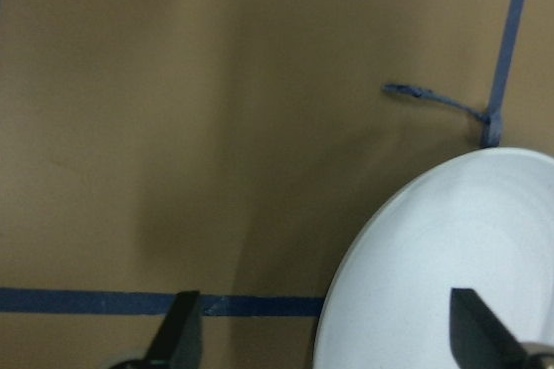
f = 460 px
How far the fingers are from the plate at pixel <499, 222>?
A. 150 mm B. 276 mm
A
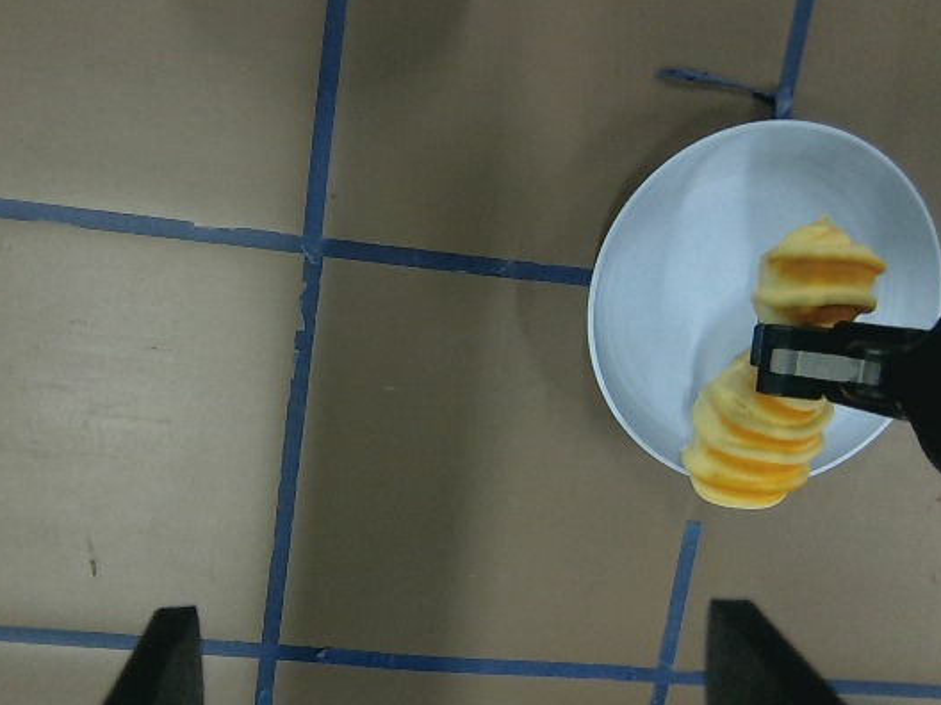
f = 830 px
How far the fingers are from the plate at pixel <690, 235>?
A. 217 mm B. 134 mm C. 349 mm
C
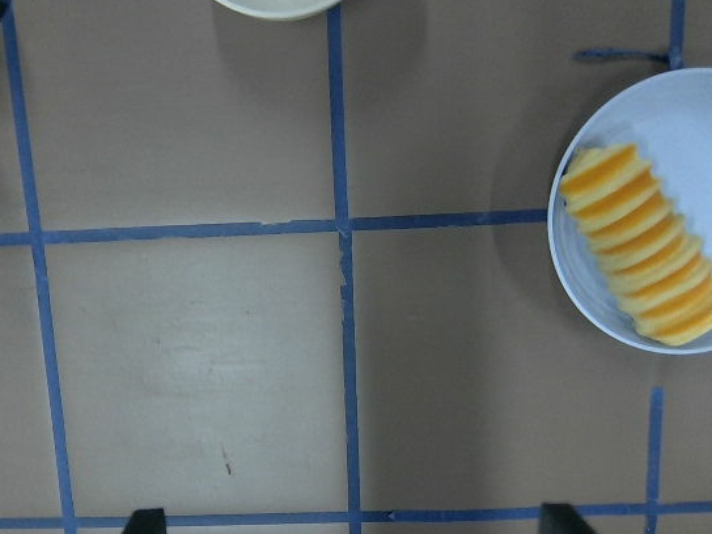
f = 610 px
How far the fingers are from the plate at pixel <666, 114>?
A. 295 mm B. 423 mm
B
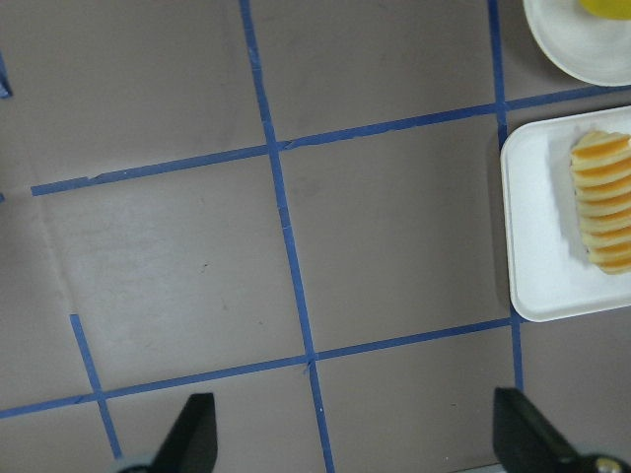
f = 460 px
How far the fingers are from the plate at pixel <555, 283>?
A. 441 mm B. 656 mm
A
